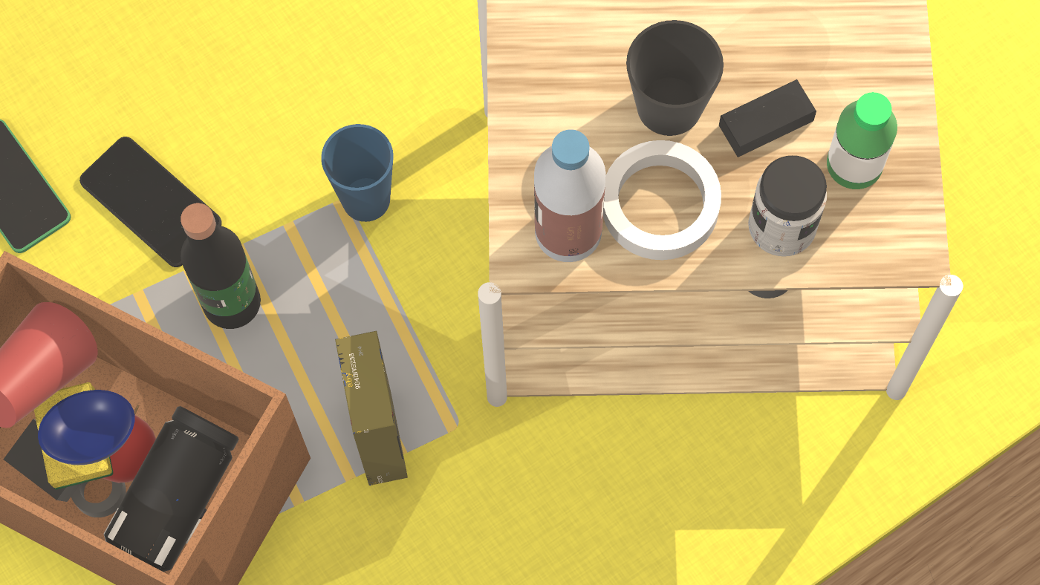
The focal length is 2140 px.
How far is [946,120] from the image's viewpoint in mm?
2257

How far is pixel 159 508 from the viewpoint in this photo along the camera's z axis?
1982 millimetres

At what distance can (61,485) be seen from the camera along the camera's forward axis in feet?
6.578

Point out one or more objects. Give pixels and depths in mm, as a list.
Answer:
- bottle (218, 269): 2045 mm
- block (767, 118): 1895 mm

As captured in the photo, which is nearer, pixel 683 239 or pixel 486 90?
pixel 683 239

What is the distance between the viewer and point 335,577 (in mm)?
2099

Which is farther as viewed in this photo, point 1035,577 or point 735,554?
point 1035,577

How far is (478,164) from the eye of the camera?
2246 millimetres

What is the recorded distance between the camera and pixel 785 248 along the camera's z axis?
1.850 metres

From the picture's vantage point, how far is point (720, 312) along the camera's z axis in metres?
2.020

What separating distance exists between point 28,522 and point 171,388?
0.716ft

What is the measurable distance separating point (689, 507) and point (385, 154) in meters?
0.466

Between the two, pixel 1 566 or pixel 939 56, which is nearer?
pixel 1 566

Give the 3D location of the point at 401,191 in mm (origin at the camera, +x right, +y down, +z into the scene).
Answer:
(-124, -105, 2236)

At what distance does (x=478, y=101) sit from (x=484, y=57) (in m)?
0.148

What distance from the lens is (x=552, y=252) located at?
1.864m

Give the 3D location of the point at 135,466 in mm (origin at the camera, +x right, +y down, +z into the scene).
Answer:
(-366, 166, 2039)

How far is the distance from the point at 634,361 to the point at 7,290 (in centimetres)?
62.1
